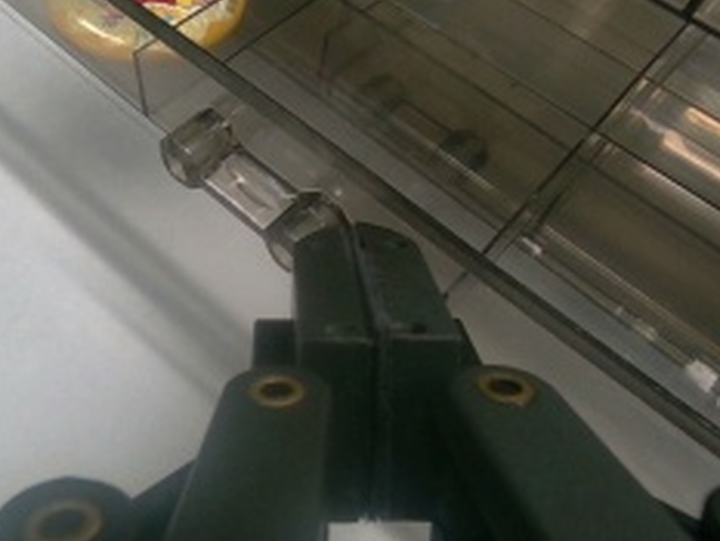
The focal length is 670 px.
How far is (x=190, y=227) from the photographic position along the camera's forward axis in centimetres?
16.2

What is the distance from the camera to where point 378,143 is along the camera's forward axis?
192mm

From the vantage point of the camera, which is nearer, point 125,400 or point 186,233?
point 125,400

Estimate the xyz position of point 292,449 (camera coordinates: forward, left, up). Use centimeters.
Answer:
(6.2, 0.6, -1.6)

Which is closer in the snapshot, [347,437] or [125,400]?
[347,437]

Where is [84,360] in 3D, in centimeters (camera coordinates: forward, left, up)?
(14.0, 5.9, -1.9)

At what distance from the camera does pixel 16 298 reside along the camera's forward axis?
0.474 ft

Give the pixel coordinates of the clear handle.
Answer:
(245, 183)

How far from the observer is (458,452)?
0.07 metres

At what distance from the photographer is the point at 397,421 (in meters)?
0.08

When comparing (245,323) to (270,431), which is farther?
(245,323)

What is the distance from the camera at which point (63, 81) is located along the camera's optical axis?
17.9 cm

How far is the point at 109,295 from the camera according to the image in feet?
0.49

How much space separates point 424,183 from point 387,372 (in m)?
0.12

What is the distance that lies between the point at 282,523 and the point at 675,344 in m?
0.14

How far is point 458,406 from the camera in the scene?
0.07m

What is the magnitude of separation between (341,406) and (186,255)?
0.09 meters

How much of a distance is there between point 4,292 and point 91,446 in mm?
42
